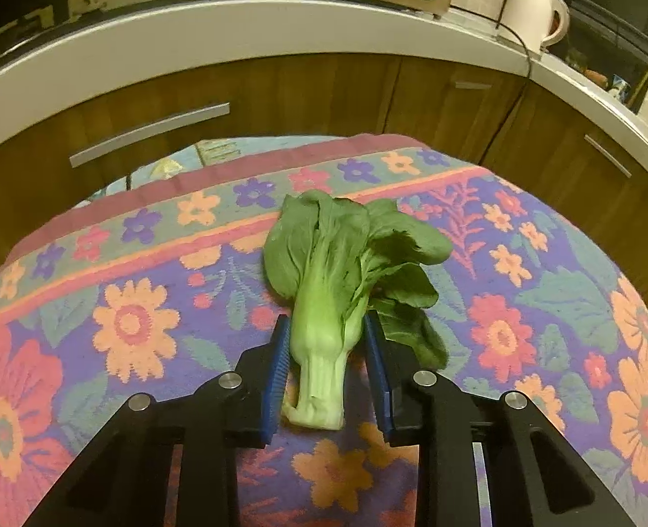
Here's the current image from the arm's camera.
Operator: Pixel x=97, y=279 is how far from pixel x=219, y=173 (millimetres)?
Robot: 109
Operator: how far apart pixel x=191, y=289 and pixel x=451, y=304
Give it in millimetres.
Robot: 135
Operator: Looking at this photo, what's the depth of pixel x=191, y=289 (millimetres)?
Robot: 141
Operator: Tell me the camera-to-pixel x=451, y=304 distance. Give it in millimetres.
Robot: 152
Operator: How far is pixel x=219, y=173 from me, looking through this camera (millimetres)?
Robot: 196
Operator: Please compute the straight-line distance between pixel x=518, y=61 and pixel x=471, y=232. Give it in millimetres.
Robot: 537
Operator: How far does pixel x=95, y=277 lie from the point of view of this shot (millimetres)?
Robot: 136
